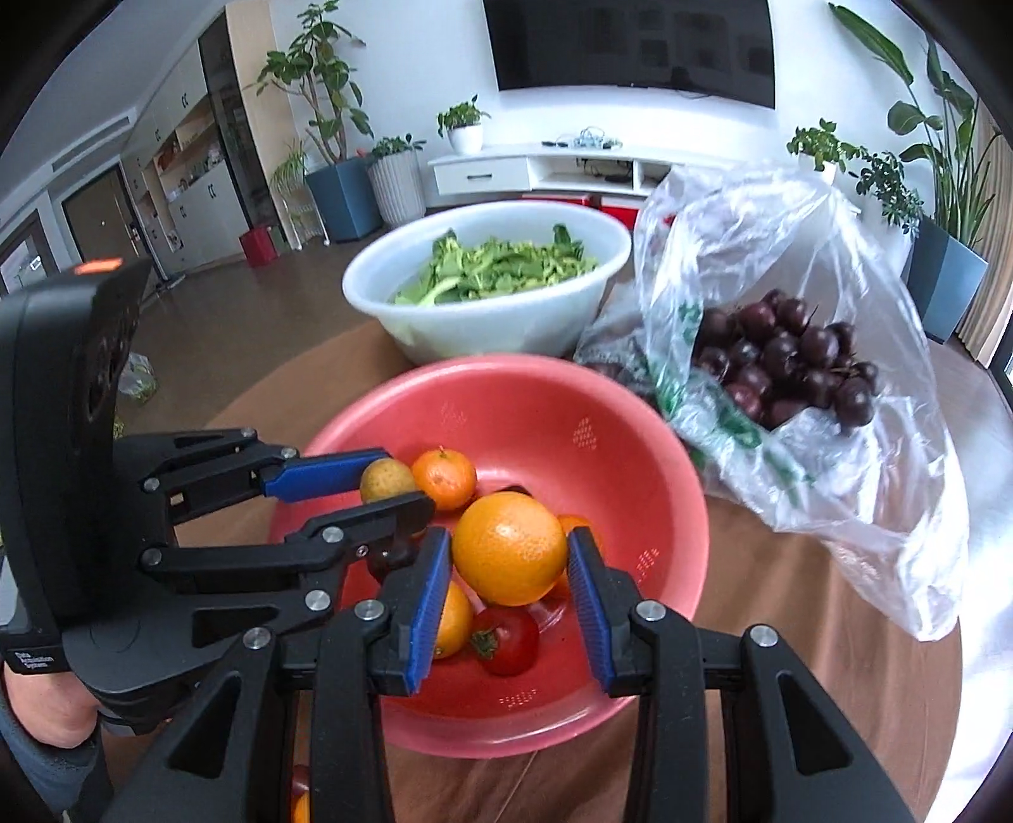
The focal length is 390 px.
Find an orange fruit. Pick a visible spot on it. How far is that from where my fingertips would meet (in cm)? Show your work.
Where the fingertips would meet: at (511, 547), depth ≈ 12.9 cm
Orange fruit: at (508, 547), depth ≈ 10.9 cm
Ahead = object depth - fingertip depth = 10.9 - 12.9 = -2.0 cm
Right of the fingertips ≈ -0.1 cm
Down from the fingertips ≈ -0.6 cm
Total distance = √(ahead² + right² + down²) = √((-2.0)² + (-0.1)² + (-0.6)²) = 2.1 cm
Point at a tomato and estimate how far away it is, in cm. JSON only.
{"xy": [504, 635], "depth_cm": 14.3}
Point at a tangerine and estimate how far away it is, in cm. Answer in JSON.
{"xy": [455, 621], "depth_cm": 15.0}
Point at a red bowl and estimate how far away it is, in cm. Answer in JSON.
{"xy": [539, 424], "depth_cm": 21.8}
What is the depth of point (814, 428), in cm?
16.9
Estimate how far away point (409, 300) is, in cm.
29.5
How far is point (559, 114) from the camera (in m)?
1.417
